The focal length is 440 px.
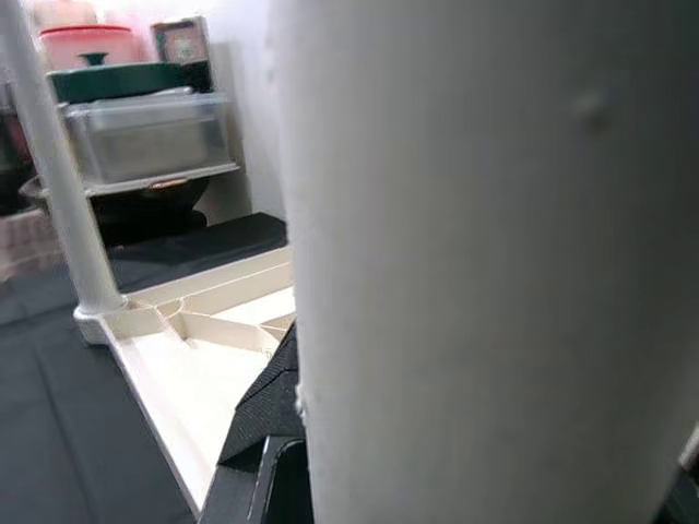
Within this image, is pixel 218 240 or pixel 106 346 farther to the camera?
pixel 218 240

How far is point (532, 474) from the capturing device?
0.053m

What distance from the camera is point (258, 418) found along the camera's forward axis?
6.9 centimetres

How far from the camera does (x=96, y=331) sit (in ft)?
1.521

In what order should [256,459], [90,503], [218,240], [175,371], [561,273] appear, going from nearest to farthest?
[561,273]
[256,459]
[90,503]
[175,371]
[218,240]

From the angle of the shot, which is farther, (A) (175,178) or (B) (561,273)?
(A) (175,178)

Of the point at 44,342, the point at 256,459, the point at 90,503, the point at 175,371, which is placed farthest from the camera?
the point at 44,342

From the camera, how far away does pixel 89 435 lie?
355mm

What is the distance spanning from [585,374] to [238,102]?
33.60 inches

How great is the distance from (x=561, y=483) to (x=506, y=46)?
0.050 m

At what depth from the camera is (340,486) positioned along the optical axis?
6.1 cm

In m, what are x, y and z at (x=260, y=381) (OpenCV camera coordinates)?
(-0.015, 0.021, 0.076)

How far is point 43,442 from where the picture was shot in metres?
0.350

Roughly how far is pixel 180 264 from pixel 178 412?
361mm

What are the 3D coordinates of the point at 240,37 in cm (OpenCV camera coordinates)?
(-18.2, -38.0, 75.1)

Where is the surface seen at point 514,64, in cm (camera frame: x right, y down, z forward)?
(1.5, -1.7, 3.8)

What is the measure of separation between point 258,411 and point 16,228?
3.582 feet

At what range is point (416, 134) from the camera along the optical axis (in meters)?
0.041

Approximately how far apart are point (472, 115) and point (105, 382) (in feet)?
1.519

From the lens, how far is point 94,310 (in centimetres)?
46.9

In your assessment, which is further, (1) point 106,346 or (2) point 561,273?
(1) point 106,346

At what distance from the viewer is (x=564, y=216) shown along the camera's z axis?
42mm

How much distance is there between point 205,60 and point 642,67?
0.903 meters
